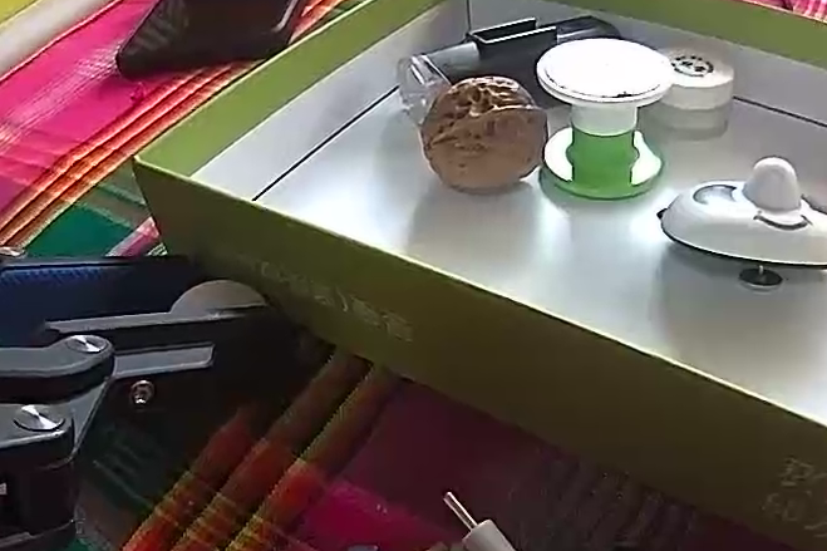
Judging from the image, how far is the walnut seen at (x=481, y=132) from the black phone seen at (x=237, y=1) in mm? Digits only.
183
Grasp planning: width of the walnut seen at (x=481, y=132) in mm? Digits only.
30
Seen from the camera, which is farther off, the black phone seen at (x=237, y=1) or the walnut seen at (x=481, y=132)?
black phone
